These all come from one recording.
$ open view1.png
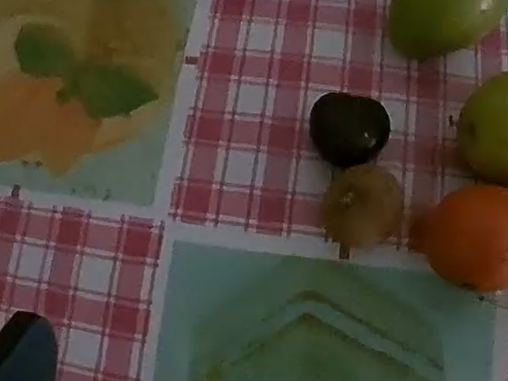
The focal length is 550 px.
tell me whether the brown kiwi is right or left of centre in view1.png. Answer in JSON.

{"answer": "right"}

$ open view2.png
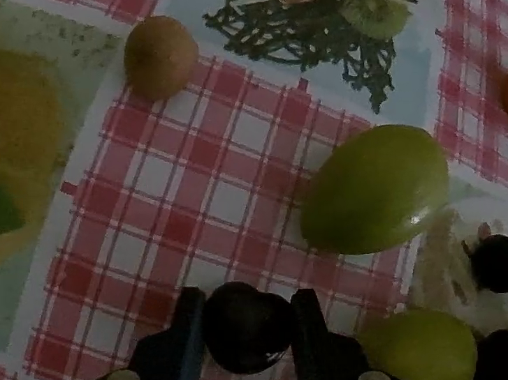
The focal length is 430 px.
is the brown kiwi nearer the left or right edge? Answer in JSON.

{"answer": "left"}

